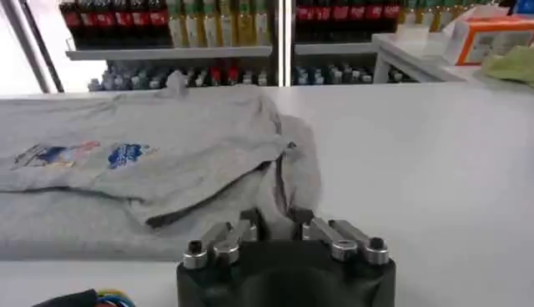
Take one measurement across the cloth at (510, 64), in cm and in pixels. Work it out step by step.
Real size ≈ 5.9 cm
Endpoints: (507, 79), (514, 48)
Size in the image = √((514 − 507)² + (79 − 48)²) = 32 px
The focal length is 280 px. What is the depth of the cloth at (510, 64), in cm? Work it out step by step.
Depth = focal length × real size / size in the image = 280 × 5.9 / 32 = 51.6 cm
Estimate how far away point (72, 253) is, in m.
0.212
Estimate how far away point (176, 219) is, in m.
0.229
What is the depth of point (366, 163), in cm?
30.4
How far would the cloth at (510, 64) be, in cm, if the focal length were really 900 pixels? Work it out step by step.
Depth = focal length × real size / size in the image = 900 × 5.9 / 32 = 165.9 cm
